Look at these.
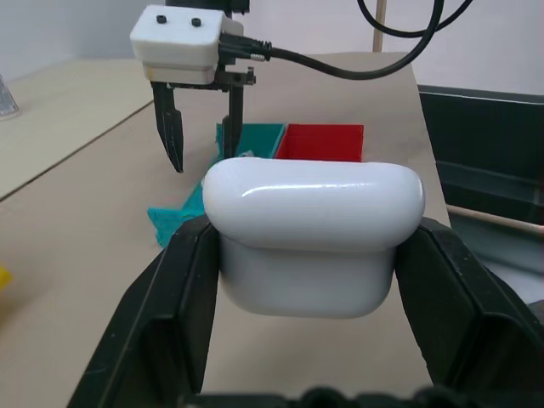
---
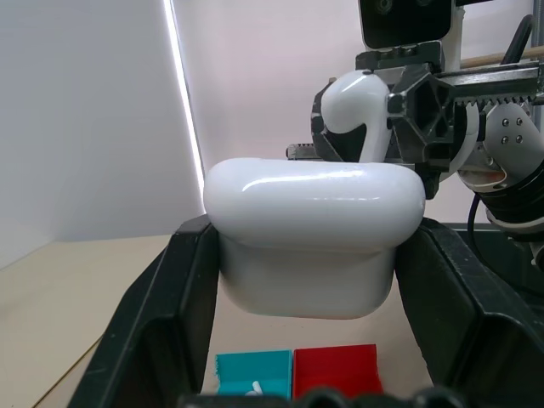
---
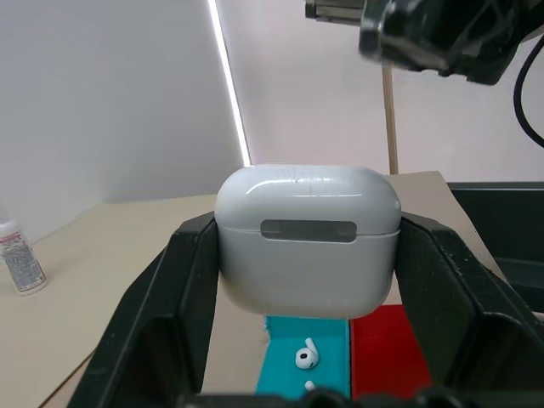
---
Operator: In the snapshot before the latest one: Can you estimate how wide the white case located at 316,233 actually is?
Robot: 4.4cm.
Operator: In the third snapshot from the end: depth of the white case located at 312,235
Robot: 7.4cm.
